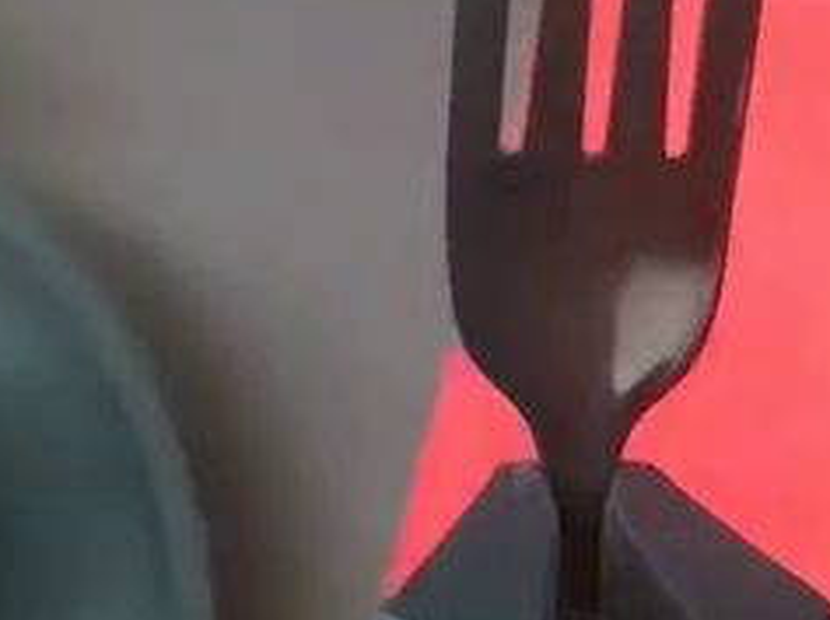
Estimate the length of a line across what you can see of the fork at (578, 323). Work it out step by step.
Physical size ≈ 2.2 cm
Edges: (457, 314), (705, 334)
Size in the image = √((705 - 457)² + (334 - 314)²) = 249 px
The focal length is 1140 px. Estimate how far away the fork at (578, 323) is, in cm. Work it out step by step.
Depth = focal length · physical size / size in the image = 1140 · 2.2 / 249 = 10.1 cm
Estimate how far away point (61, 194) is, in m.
0.283
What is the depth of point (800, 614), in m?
0.073
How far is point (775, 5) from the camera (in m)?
0.237
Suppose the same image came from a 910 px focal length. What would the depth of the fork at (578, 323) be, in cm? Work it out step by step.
Depth = focal length · physical size / size in the image = 910 · 2.2 / 249 = 8.0 cm
